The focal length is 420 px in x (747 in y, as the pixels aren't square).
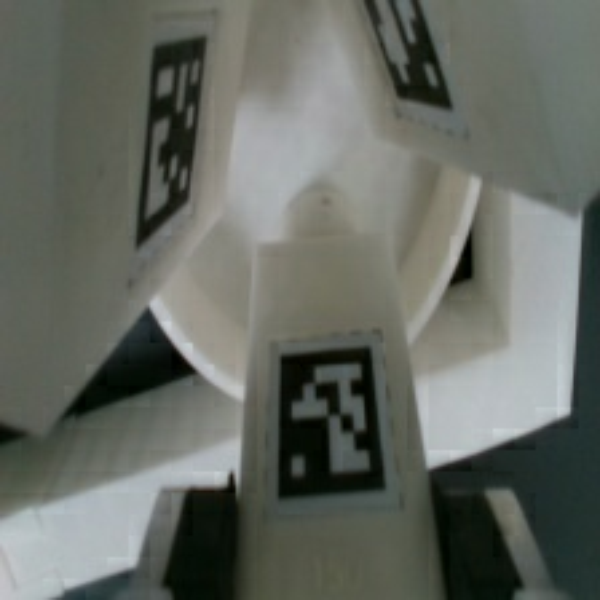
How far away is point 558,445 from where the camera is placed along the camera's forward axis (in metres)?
0.174

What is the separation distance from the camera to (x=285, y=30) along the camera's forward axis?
13.0cm

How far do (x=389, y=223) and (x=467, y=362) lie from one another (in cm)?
3.6

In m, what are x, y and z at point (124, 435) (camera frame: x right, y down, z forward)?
(-0.062, 0.027, 0.147)

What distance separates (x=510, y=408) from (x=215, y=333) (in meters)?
0.095

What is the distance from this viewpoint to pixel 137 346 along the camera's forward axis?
160 millimetres

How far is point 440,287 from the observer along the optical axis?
0.130m

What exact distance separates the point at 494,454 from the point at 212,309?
118 millimetres

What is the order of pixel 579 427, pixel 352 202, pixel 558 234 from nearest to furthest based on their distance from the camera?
pixel 558 234, pixel 352 202, pixel 579 427

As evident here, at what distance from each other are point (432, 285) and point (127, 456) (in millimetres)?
104

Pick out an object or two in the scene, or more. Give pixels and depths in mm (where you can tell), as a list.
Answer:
- held leg (336, 376)
- round seat (301, 135): 138 mm

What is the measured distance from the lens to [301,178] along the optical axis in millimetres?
141

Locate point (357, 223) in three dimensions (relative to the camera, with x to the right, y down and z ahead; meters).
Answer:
(0.018, -0.014, 0.143)

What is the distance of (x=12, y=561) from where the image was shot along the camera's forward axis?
14.5cm

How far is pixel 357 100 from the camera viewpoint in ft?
0.442

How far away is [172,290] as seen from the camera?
0.423ft

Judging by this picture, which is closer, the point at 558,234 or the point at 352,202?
the point at 558,234

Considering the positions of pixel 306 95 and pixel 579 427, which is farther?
pixel 579 427
